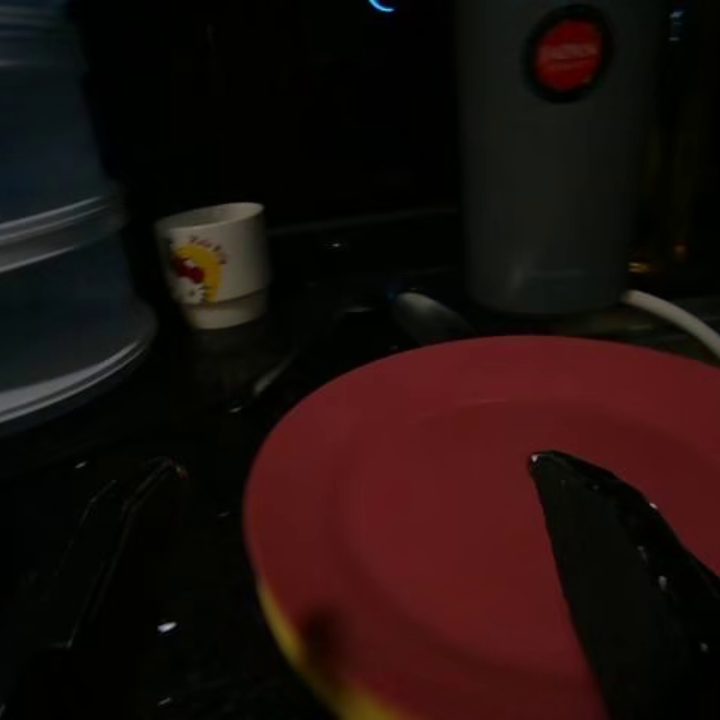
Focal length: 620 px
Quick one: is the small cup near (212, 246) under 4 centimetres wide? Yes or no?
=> No
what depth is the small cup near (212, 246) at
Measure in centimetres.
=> Roughly 44.9 centimetres from the viewpoint.
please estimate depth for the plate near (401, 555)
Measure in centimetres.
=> Its depth is about 22.6 centimetres.
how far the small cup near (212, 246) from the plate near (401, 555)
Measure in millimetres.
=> Somewhere around 293 millimetres.
